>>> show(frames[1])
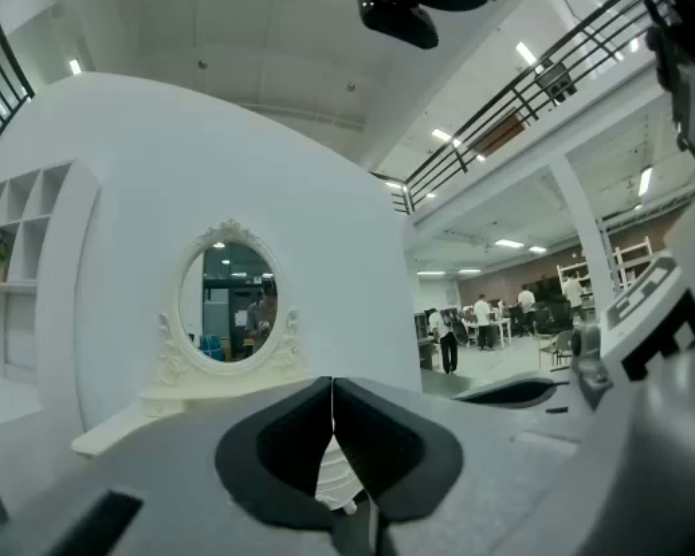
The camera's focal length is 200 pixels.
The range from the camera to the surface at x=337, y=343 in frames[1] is 40.8 in.
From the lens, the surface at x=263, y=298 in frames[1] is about 37.0 in away.
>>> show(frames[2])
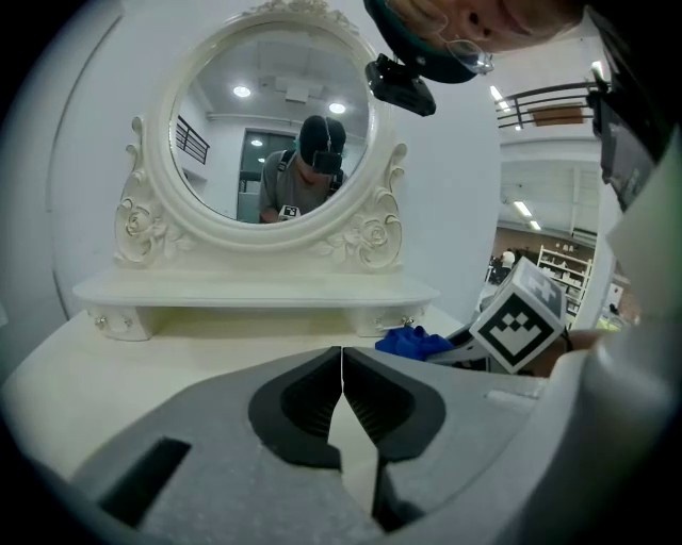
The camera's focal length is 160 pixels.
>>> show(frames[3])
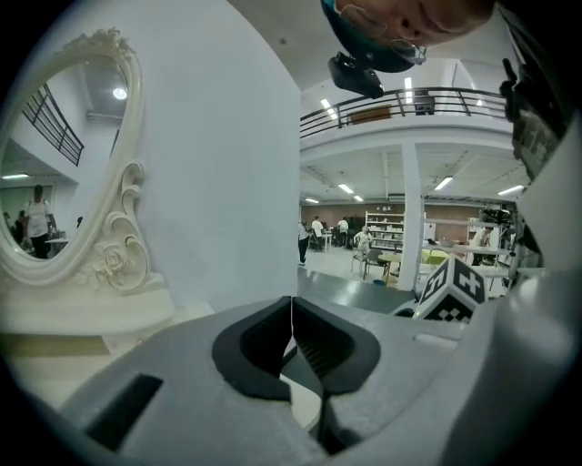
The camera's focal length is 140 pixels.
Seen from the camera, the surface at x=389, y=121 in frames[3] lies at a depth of 70.8 in.
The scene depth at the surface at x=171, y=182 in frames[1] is 32.3 in.
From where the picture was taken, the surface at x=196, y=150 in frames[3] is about 12.3 in away.
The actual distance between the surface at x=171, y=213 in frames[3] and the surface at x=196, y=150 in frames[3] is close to 7.5 in.
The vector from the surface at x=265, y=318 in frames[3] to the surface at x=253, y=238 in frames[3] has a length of 17.7 in.
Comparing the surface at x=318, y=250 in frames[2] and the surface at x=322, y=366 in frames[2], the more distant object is the surface at x=318, y=250 in frames[2].
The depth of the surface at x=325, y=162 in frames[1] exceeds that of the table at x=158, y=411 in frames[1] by 29.8 in.
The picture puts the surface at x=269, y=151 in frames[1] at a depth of 44.1 in.
